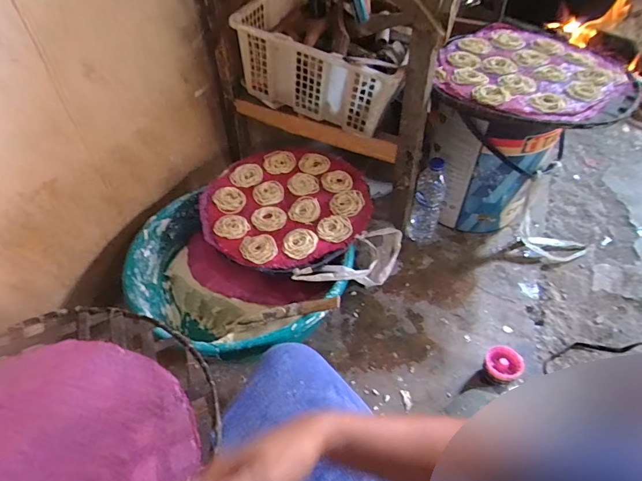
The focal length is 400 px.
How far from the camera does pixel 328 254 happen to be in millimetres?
754

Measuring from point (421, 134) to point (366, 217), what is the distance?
0.20 m

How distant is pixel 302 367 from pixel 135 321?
9.69 inches

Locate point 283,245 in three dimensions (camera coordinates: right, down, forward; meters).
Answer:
(-0.073, 0.011, 0.764)

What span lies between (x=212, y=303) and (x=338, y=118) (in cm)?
46.7

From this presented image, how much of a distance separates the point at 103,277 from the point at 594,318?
3.494 ft

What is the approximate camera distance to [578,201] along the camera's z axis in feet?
3.61

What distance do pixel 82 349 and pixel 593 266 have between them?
1.08m

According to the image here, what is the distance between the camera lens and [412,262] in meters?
0.96

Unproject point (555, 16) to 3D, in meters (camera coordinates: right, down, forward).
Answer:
(0.825, -0.789, 1.393)

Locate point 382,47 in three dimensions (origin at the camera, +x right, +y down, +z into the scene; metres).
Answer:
(0.144, -0.454, 0.931)

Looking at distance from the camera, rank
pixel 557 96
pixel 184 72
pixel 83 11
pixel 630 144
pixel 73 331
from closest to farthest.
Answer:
pixel 73 331, pixel 83 11, pixel 557 96, pixel 184 72, pixel 630 144

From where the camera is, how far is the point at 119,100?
2.453 ft

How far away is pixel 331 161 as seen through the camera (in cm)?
93.4

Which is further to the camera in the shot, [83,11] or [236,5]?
[236,5]

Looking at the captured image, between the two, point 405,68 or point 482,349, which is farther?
point 482,349

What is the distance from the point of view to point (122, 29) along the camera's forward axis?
2.321 ft

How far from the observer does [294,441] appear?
31.7 centimetres

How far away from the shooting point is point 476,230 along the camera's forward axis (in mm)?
1003

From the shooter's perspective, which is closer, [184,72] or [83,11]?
[83,11]

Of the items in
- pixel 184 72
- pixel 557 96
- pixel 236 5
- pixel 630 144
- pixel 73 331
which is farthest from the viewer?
pixel 630 144

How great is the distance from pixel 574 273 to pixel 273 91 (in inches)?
32.43

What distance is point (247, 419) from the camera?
519 millimetres
